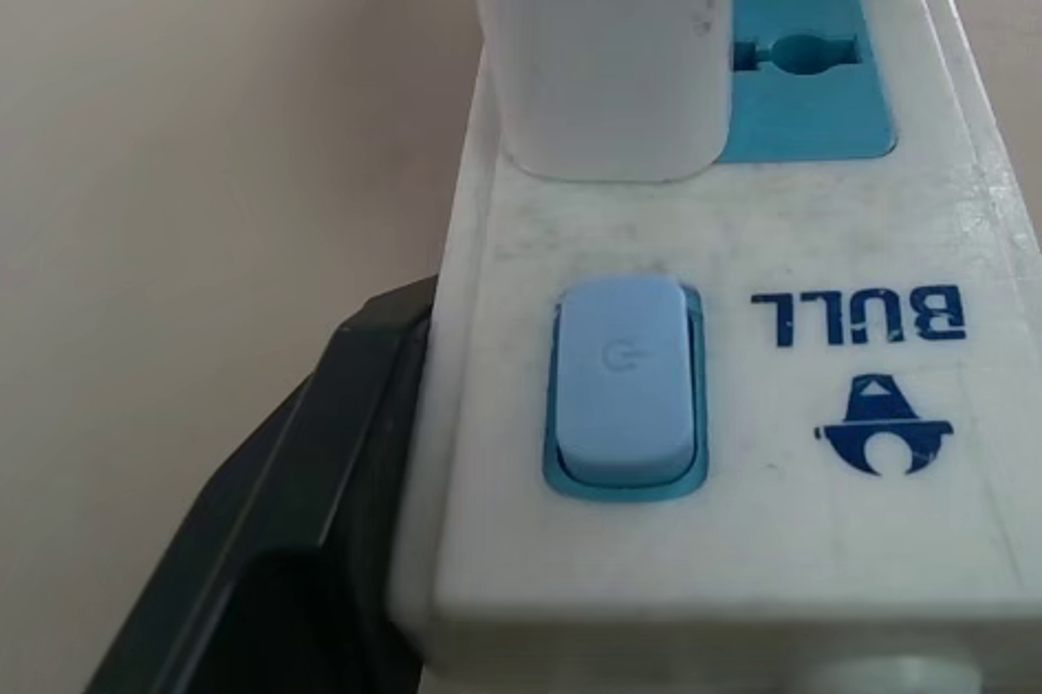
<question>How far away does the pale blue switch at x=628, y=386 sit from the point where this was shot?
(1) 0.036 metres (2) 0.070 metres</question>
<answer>2</answer>
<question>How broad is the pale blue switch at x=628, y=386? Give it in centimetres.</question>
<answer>1.1 centimetres</answer>
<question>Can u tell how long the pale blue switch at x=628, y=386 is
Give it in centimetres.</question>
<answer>1.8 centimetres</answer>
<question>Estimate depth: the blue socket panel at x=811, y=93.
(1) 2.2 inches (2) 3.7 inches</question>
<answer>2</answer>
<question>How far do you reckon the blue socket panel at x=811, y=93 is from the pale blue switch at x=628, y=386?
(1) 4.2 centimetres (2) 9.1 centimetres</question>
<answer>1</answer>
